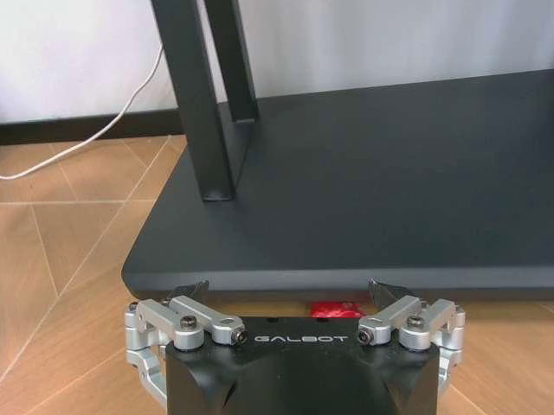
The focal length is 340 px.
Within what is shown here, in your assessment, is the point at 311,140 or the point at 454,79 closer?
the point at 311,140

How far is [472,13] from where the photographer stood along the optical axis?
534mm

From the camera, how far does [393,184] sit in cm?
39.7

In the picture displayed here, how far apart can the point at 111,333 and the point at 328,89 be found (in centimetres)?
54.3

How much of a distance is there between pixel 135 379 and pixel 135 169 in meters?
0.439

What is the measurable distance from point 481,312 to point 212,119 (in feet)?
1.158

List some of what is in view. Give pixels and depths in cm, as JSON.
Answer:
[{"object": "red wrapper", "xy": [337, 308], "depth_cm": 34.3}]

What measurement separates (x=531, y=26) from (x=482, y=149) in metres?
0.286

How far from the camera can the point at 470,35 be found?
1.816ft

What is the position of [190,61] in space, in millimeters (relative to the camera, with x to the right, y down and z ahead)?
(-83, -149, 338)

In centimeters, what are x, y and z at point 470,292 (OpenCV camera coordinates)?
(17.2, 7.2, 29.3)

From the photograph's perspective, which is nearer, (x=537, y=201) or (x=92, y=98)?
(x=537, y=201)

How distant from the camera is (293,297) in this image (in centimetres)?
32.5

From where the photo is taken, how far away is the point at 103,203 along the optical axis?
60.9 cm

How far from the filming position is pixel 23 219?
61.0cm

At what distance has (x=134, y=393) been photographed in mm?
346

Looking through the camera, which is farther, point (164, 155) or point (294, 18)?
point (164, 155)

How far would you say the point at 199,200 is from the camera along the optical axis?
42.9 cm
